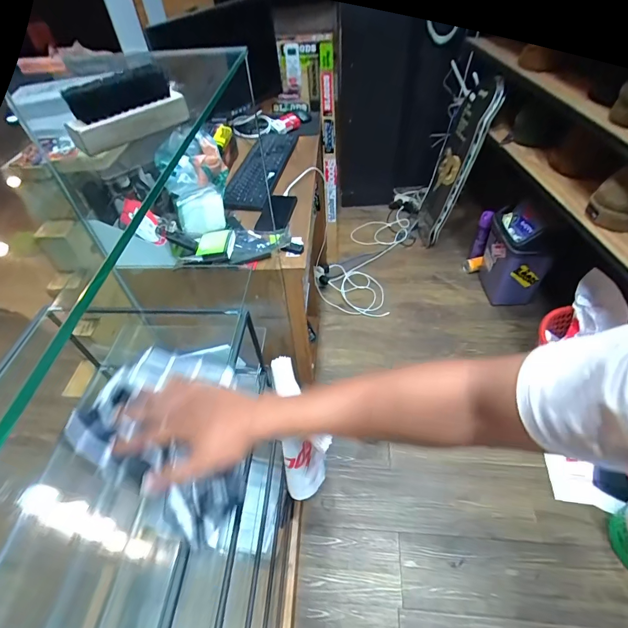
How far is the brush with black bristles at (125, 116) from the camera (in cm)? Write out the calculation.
Edges: (68, 134), (183, 94)
Real span: about 10.2 cm
Span in pixels = sqrt((183 - 68)^2 + (134 - 94)^2) = 122 px
Focal length: about 370 px
Distance = focal length * real span / span in pixels = 370 * 10.2 / 122 = 30.9 cm
